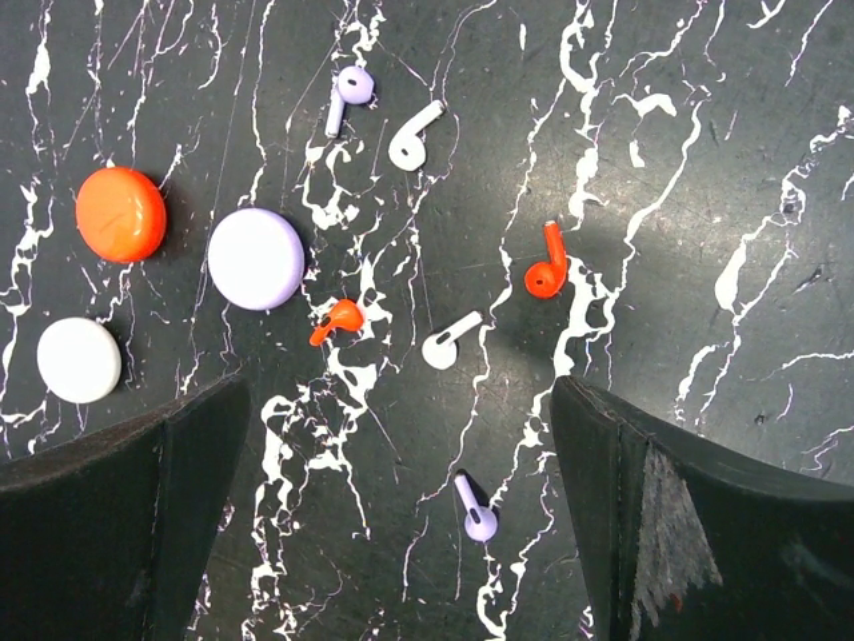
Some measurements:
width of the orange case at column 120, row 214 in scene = 0.050 m.
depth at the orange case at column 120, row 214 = 0.264 m.
